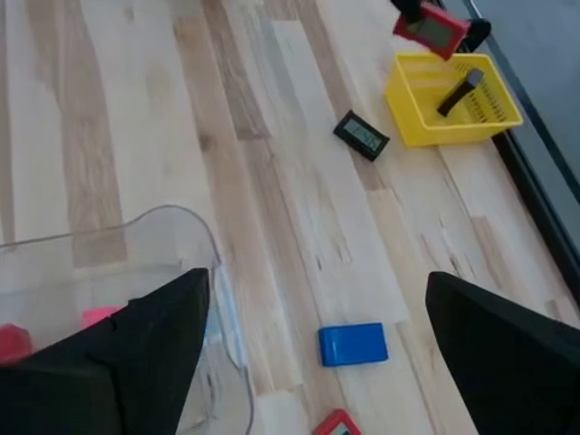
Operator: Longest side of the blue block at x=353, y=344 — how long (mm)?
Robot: Around 63 millimetres
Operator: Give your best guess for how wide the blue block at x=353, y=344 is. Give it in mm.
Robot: Around 35 millimetres
